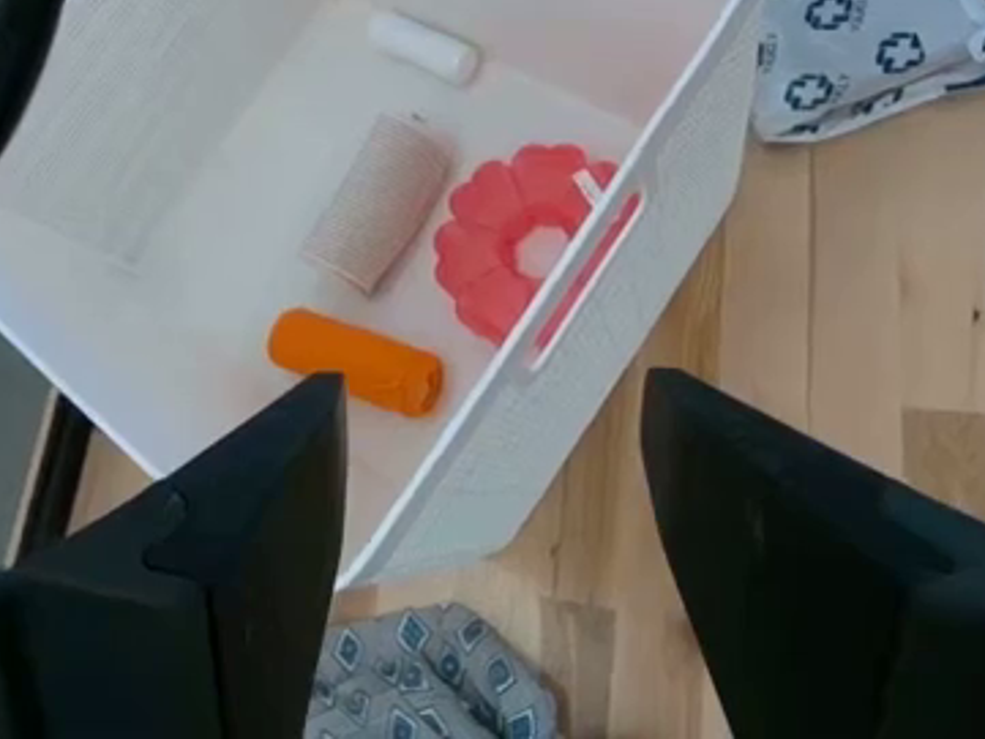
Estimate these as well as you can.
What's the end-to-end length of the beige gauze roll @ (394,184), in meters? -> ~0.104m
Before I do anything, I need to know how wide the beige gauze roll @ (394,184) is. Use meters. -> ~0.055m
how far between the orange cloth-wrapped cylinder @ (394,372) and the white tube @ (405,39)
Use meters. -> ~0.227m
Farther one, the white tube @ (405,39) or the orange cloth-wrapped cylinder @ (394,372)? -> The white tube
